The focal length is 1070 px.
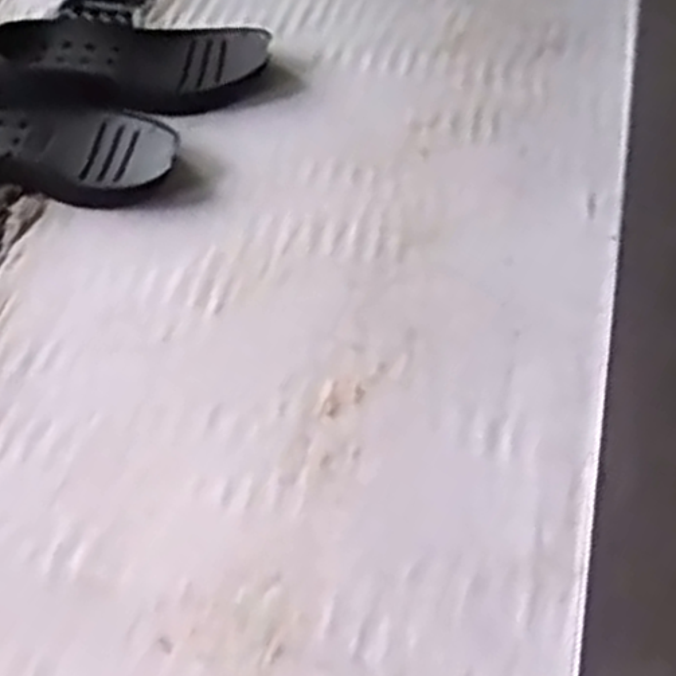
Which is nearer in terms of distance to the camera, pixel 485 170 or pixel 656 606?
pixel 656 606

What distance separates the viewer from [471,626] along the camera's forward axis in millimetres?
754

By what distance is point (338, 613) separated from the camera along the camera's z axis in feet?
2.511

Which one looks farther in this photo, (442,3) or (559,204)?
(442,3)

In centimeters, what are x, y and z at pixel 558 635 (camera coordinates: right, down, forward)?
(14.6, 19.2, 73.8)

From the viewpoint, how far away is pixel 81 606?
77.4cm

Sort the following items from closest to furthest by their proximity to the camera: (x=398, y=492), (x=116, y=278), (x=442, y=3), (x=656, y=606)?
(x=656, y=606), (x=398, y=492), (x=116, y=278), (x=442, y=3)

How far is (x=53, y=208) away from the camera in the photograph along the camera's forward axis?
3.250ft

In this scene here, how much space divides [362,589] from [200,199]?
392 millimetres

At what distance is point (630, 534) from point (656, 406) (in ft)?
0.347

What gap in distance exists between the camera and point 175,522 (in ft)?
2.650

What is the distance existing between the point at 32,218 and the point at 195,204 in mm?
150

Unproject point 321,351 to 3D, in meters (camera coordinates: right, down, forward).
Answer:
(-0.013, 0.009, 0.876)

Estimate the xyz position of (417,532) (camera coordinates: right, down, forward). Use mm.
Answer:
(58, 137, 797)

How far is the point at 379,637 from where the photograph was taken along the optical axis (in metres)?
0.736

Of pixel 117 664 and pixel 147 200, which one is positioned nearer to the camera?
pixel 117 664

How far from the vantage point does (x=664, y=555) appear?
76.4cm

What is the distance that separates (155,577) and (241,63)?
0.525 m

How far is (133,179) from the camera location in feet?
3.201

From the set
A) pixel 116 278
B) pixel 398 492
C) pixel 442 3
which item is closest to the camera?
pixel 398 492

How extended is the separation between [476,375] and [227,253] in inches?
9.47

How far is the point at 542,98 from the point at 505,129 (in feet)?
0.203

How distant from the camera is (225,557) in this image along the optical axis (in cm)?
79.2
